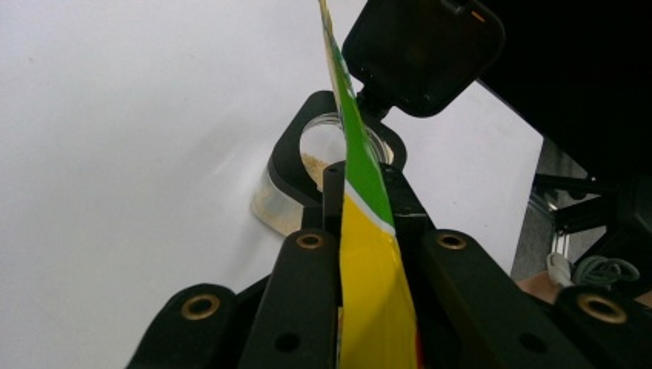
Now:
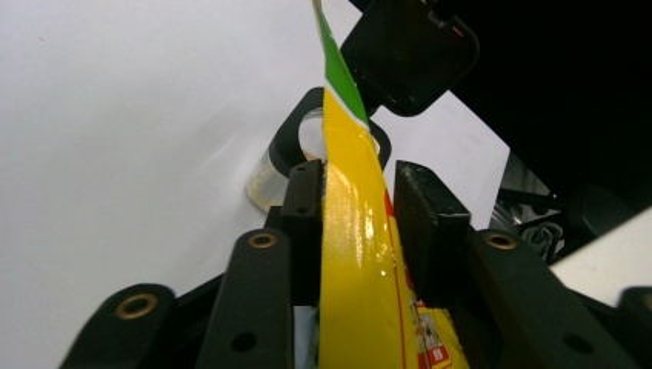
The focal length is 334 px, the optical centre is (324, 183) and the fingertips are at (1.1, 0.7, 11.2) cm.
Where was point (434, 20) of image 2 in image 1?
[449, 6]
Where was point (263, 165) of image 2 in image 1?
[265, 182]
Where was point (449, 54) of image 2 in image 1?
[470, 43]
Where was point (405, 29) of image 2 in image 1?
[415, 18]
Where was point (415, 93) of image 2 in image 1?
[432, 90]
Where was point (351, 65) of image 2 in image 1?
[356, 65]
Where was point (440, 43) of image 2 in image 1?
[458, 31]
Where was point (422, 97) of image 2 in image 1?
[439, 95]
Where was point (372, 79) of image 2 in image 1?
[381, 76]
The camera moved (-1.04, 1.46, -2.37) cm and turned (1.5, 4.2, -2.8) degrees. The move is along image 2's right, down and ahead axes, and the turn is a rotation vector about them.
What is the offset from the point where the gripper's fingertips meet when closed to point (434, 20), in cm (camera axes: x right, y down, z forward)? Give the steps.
In image 1: (449, 6)
Lens distortion: small
With the camera's turn undone = (449, 6) rotated by (-1.5, -4.2, 2.8) degrees = (428, 27)
Parallax in y = 27 - 20 = 7 px, too small to triangulate
Estimated depth ~ 19.5 cm
Right of the camera = (x - centre x) * depth / focal length = (434 - 324) * 19.5 / 334 = 6.4 cm
Down from the camera = (y - centre y) * depth / focal length = (20 - 183) * 19.5 / 334 = -9.5 cm
From the fingertips = (right, down, depth) - fingertips = (6.4, -9.5, 19.5) - (1.1, 0.7, 11.2) = (5.3, -10.2, 8.3) cm
Between the fingers? no
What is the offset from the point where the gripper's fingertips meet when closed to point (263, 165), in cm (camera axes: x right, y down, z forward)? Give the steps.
In image 1: (265, 182)
Lens distortion: small
With the camera's turn undone = (265, 182) rotated by (-1.5, -4.2, 2.8) degrees = (239, 187)
Parallax in x = 239 - 263 = -24 px
Pixels from centre = 239 - 324 = -85 px
Depth = (focal length * move right - pixels from centre * move ahead) / parallax = (334 * (-1.04) - (-85) * (-2.37)) / (-24) = (-347.36 - 201.45) / (-24) = -548.81 / (-24) = 22.9 cm
Right of the camera = (x - centre x) * depth / focal length = (263 - 324) * 22.9 / 334 = -4.2 cm
Down from the camera = (y - centre y) * depth / focal length = (165 - 183) * 22.9 / 334 = -1.2 cm
From the fingertips = (right, down, depth) - fingertips = (-4.2, -1.2, 22.9) - (1.1, 0.7, 11.2) = (-5.3, -1.9, 11.7) cm
Between the fingers? no
